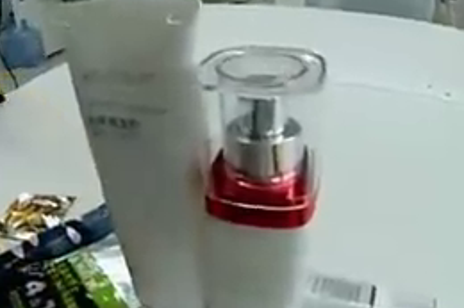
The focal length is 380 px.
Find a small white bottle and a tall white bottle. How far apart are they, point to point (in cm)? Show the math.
Small white bottle: at (261, 193), depth ≈ 11.6 cm
Tall white bottle: at (131, 45), depth ≈ 11.8 cm
Offset across the image ≈ 6.4 cm
Depth offset = 11.8 − 11.6 = 0.2 cm
Straight-line distance = √(offset across the image² + depth offset²) = √(6.4² + 0.2²) = 6.4 cm
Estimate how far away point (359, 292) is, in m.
0.188
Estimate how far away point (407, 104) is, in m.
0.438
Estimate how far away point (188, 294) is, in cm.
17.0
